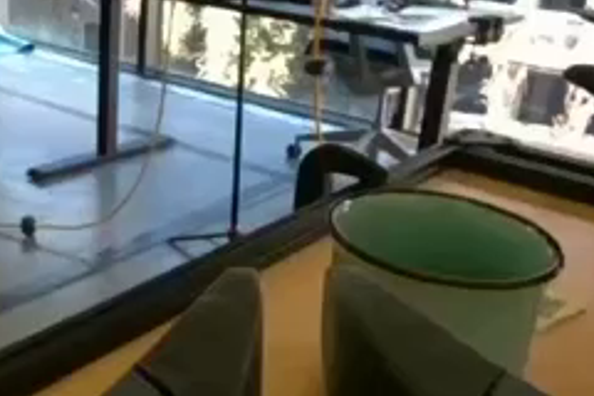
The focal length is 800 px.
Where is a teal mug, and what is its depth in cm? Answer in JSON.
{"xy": [439, 290], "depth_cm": 33.8}
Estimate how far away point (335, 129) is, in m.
3.64
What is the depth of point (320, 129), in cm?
362.2
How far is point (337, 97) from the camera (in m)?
3.70
